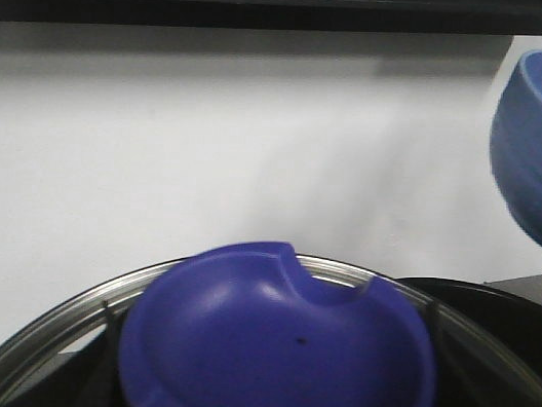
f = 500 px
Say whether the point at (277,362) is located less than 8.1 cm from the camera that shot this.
No
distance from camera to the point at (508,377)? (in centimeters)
15.4
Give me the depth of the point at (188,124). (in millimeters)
445
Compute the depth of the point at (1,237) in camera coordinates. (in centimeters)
44.1
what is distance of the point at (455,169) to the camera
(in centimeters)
53.9
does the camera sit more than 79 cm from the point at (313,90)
No
